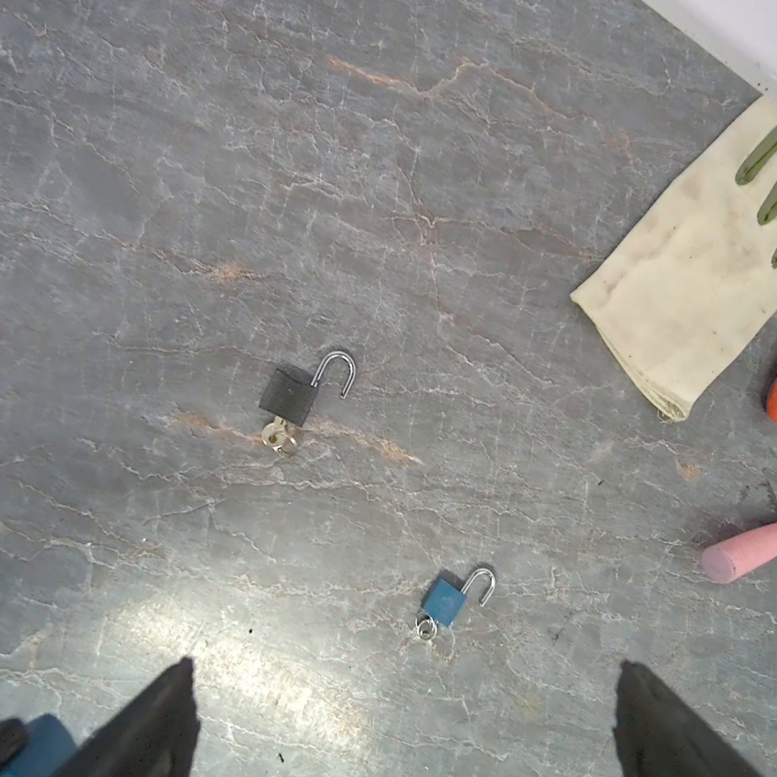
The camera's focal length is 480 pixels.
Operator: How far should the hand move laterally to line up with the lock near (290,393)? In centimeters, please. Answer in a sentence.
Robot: I need to move sideways to line up with the lock near (290,393), and the move is 7.5cm left.
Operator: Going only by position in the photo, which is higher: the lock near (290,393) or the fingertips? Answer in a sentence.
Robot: The lock near (290,393) is higher in the photo.
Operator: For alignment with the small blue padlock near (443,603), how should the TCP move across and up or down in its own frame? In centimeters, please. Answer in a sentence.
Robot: To center the small blue padlock near (443,603) on the tool axis, the gripper moves 3.0cm right and 17.8cm down.
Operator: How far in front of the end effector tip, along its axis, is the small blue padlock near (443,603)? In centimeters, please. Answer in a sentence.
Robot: The fingertips would draw even with the small blue padlock near (443,603) after a forward move of 18.8cm.
